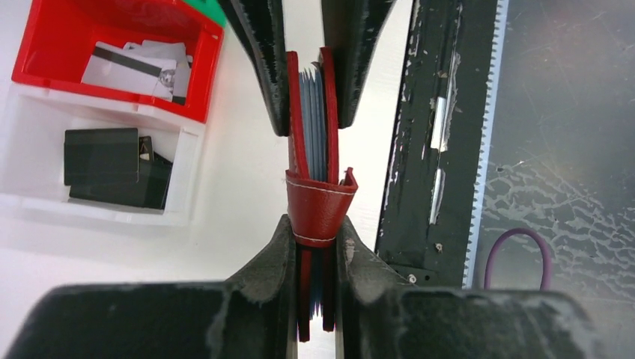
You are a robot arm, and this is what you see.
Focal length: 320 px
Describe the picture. Black gripper fingers hold a dark red wallet-like item over a white surface, with open bins at the upper left and a scuffed dark surface on the right.
Operator check: the red bin at pixel (46,31) left or right of TCP? left
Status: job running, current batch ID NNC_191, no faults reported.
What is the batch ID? NNC_191
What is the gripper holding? a dark red wallet-like holder
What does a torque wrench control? how tightly a fastener is turned
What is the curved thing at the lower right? It is a purple cable or cord.
